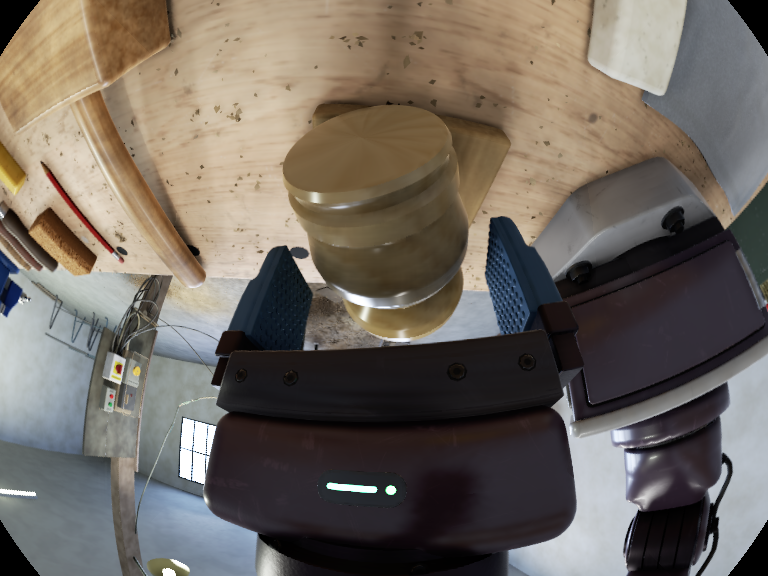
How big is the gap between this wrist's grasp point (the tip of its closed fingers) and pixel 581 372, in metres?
0.160

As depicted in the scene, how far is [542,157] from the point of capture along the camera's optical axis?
0.482ft

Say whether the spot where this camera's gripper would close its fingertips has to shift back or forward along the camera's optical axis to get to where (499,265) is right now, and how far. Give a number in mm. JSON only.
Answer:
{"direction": "back", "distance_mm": 27}

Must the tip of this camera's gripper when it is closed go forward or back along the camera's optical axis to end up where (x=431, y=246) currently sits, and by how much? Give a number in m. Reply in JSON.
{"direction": "back", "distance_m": 0.032}

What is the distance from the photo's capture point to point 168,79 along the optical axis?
0.284 ft

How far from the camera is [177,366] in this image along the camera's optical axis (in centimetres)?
483.3

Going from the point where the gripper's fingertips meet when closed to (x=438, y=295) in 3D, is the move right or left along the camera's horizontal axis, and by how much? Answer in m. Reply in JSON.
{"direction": "right", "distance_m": 0.027}

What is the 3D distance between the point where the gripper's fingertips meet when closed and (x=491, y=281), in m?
0.050

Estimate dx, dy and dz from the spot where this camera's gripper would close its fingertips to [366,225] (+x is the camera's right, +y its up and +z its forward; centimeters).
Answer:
(-0.8, 0.5, -5.0)

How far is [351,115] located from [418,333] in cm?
11.8

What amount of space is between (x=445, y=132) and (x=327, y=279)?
0.077 m

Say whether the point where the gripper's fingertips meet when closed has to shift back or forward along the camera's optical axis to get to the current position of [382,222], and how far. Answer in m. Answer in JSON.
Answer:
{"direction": "back", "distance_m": 0.050}

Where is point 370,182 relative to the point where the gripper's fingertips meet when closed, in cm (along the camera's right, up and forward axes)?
(-0.7, 1.6, -5.8)

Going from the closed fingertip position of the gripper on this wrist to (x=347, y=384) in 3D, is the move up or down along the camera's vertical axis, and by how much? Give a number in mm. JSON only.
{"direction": "down", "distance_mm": 38}

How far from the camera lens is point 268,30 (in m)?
0.080

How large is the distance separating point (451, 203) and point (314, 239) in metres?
0.055

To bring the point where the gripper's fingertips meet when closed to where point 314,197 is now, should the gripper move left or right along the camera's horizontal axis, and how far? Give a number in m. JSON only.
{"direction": "left", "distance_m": 0.024}

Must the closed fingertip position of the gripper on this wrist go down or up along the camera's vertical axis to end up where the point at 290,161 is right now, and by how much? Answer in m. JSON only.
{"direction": "up", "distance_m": 0.034}

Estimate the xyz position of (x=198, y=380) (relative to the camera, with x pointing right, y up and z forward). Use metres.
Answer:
(-4.132, -2.061, 4.793)

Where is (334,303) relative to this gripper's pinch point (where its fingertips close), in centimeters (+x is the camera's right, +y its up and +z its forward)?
(-42.3, -14.5, 213.3)
